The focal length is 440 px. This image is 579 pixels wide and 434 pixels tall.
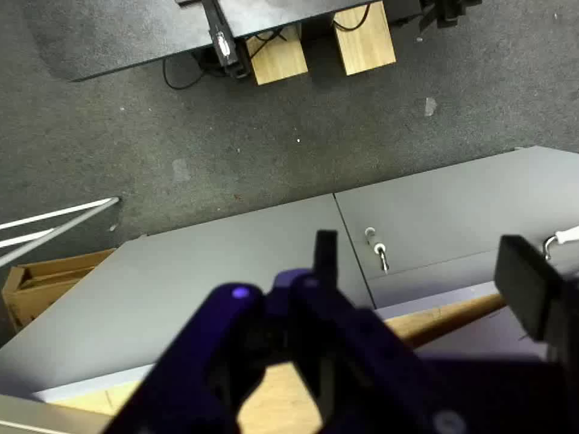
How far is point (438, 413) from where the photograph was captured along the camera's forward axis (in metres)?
0.073

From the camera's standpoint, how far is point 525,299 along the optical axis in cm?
13.5

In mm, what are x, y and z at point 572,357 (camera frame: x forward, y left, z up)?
(88, -59, -30)

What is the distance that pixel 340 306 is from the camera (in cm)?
11.1

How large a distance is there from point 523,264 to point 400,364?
0.074m

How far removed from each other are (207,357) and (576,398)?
73mm

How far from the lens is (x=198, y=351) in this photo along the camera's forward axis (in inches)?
3.86

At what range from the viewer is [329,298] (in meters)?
0.117

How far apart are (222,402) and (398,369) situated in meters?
0.038

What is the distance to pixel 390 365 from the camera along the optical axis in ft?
0.286

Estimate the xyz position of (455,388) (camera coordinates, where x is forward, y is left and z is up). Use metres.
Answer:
(0.089, -0.034, -0.036)

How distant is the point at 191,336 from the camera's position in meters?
0.103

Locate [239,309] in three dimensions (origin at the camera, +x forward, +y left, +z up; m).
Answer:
(0.111, 0.012, -0.023)

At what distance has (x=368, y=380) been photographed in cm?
8.4

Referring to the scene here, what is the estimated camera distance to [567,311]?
10.8 cm

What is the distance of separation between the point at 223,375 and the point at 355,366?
2.8 cm
